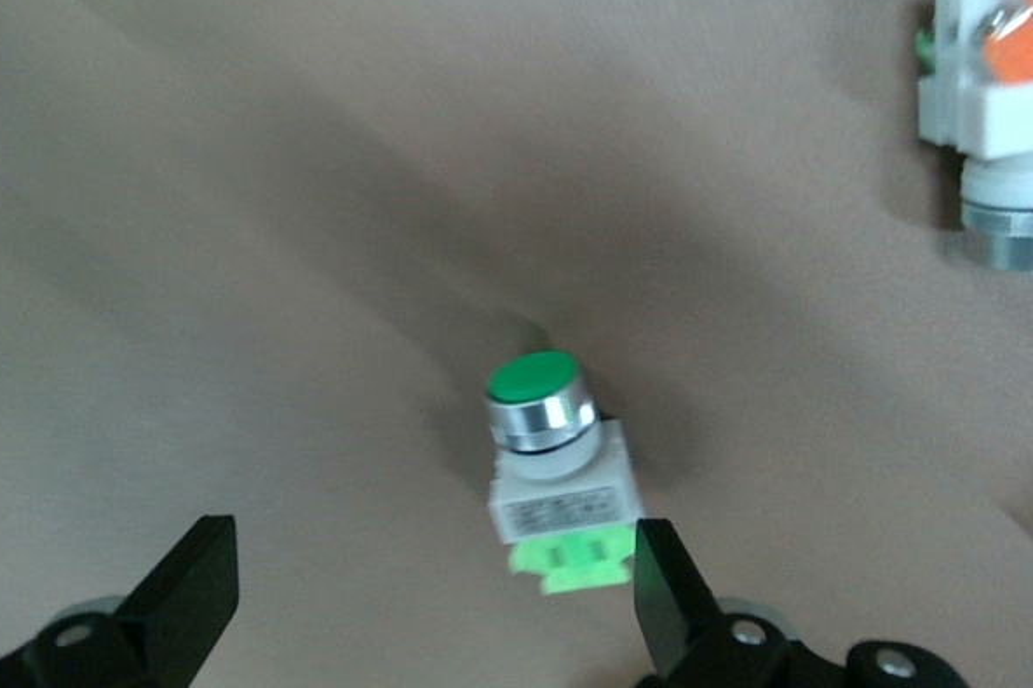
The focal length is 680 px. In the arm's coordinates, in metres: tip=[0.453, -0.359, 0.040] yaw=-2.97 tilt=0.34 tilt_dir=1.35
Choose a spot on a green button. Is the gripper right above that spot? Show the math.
Green button: at (549, 469)
Going straight down, the gripper lands at: (467, 419)
Error right in the image ~ 0.025 m
Error up in the image ~ 0.001 m
Image right, in the arm's axes = (cos(yaw), sin(yaw)) = (cos(-2.97), sin(-2.97)) = (-0.985, -0.171)
Image up, in the arm's axes = (-sin(yaw), cos(yaw)) = (0.171, -0.985)
Move = error right * image right + error up * image up = 0.025 * (-0.985, -0.171) + 0.001 * (0.171, -0.985) = (-0.024, -0.005) m
New position = tip + move = (0.453, -0.359) + (-0.024, -0.005) = (0.429, -0.364) m
Length of the move = sqrt((-0.024)**2 + (-0.005)**2) = 0.025 m
Lined up (within 0.02 m)? 0.025 >= 0.02, so no
